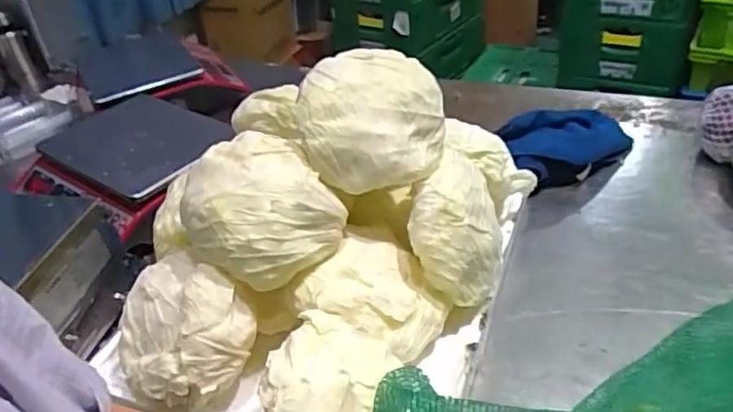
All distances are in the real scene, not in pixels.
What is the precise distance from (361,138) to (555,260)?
1.225ft

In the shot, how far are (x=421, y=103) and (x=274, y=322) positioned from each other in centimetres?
29.7

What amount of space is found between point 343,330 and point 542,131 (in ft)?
1.805

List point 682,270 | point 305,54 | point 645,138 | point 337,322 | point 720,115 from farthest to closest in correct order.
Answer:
point 305,54
point 645,138
point 720,115
point 682,270
point 337,322

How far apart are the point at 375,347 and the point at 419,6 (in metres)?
1.829

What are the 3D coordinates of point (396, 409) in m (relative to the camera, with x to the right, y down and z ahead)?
(0.023, 0.158, 0.472)

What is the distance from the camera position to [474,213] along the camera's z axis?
657 mm

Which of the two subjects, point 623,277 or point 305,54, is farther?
point 305,54

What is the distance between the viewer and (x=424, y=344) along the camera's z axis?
0.654m

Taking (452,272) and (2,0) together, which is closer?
(452,272)

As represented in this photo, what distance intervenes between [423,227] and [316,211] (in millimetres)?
116

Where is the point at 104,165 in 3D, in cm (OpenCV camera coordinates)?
(-39.5, -6.1, 91.7)

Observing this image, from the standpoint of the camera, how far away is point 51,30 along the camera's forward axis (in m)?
1.565

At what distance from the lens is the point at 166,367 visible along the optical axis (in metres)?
0.610

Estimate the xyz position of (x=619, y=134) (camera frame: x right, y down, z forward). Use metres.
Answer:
(0.428, -0.121, 1.029)

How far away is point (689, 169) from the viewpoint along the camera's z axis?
0.971m

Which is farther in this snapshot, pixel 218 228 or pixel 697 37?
pixel 697 37

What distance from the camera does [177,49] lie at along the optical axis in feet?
4.491

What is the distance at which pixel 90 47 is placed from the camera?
1611mm

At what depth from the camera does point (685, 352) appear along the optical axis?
0.654 m

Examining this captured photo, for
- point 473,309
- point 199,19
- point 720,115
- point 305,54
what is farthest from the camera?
point 305,54

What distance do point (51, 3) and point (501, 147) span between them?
4.291ft

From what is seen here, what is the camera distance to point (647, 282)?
0.778 m
